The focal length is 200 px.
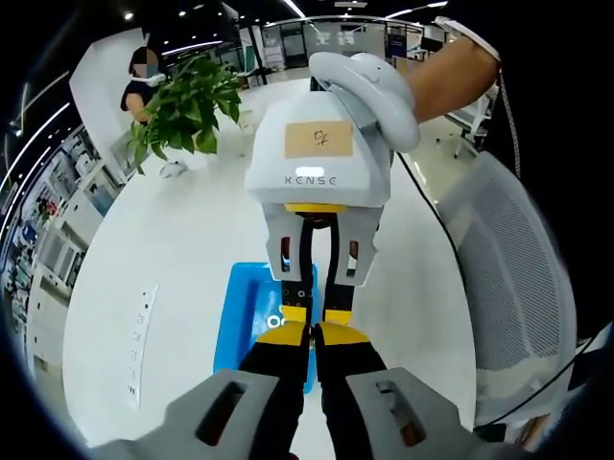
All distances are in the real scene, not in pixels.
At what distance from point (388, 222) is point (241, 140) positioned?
56.8 centimetres

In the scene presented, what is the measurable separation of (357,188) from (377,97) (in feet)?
0.126

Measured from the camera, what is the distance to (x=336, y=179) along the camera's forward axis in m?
0.073

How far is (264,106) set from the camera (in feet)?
2.808

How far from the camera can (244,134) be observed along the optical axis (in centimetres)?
66.2

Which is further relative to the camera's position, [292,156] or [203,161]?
[203,161]

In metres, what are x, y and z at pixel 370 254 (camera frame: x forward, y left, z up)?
(0.144, -0.043, -0.018)

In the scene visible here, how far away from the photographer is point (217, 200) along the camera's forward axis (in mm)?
450

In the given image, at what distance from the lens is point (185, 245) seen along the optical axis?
0.376 m

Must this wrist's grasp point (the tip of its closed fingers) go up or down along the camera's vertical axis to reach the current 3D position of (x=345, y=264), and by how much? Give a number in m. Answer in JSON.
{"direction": "up", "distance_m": 0.033}

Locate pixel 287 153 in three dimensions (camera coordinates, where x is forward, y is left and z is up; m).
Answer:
(0.074, 0.009, 0.029)

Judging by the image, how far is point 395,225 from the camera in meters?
0.347

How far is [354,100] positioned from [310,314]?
153 mm

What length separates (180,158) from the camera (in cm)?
53.2

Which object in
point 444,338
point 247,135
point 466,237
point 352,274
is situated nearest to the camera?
point 352,274

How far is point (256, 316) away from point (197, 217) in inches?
11.46

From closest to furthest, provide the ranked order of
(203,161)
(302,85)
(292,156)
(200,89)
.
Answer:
(292,156) < (200,89) < (203,161) < (302,85)

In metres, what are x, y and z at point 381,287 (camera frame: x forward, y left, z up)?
(0.282, -0.104, -0.087)

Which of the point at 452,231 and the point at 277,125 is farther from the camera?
the point at 452,231

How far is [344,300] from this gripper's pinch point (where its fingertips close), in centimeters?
4.2

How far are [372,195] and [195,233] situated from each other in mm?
422

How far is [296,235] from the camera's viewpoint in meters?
0.148

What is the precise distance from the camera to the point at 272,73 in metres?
4.630

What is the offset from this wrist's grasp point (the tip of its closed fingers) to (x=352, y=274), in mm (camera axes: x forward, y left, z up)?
(32, -27, 25)

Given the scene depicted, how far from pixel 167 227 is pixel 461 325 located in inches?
25.37

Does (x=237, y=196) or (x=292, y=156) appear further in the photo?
(x=237, y=196)

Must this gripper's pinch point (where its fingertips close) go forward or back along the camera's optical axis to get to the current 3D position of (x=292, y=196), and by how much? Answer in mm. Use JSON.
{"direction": "back", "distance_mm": 35}
